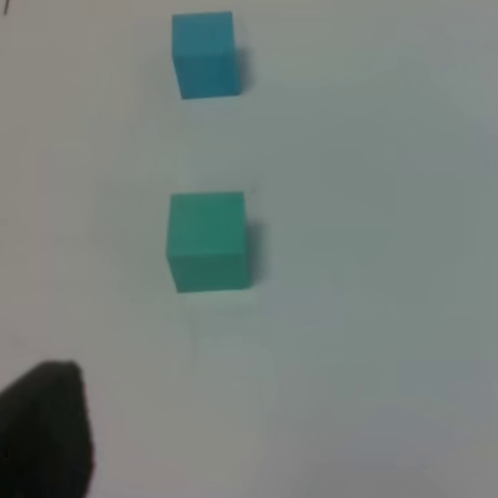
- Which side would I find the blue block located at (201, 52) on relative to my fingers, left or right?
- left
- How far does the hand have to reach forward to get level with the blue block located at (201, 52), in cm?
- 37.7 cm
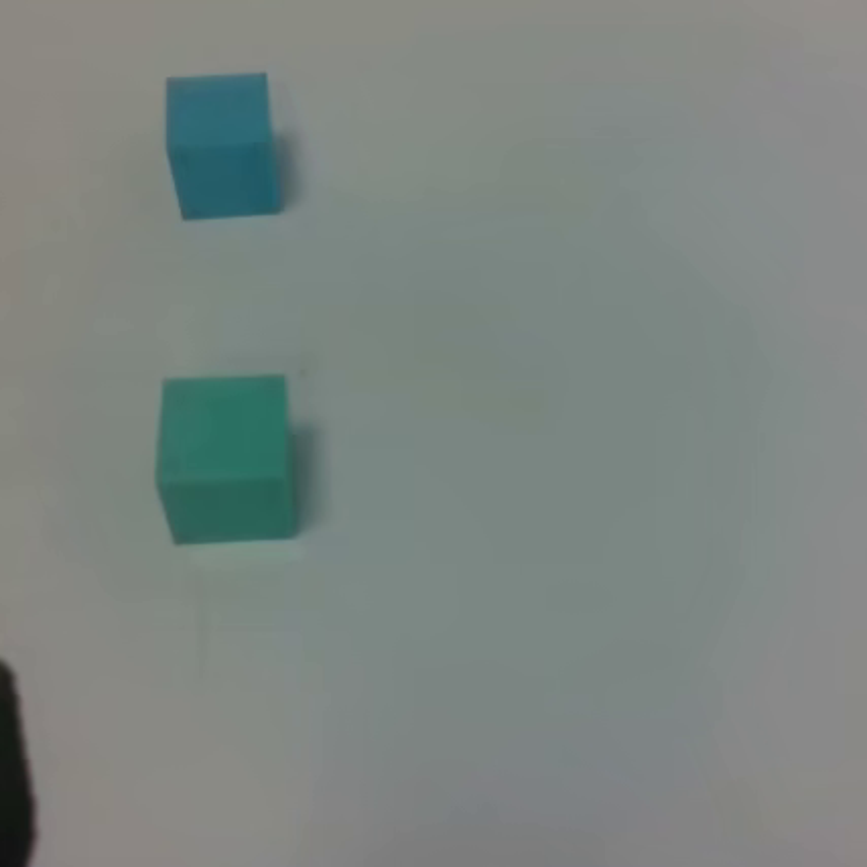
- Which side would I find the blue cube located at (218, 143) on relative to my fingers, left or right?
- left
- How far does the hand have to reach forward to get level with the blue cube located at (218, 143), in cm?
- 37.7 cm
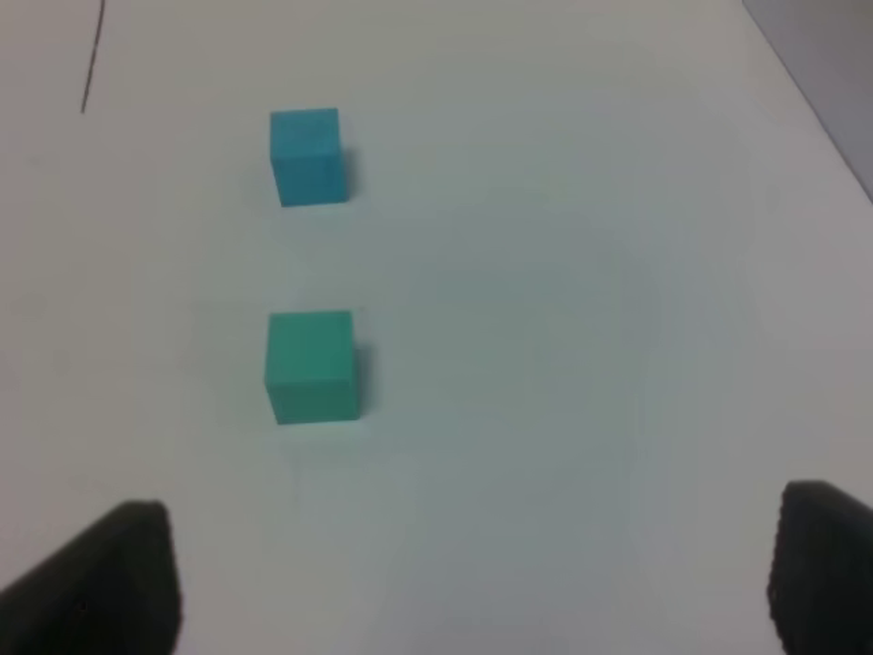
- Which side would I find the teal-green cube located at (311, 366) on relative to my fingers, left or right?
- left
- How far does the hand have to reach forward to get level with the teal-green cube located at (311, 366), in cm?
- 24.9 cm
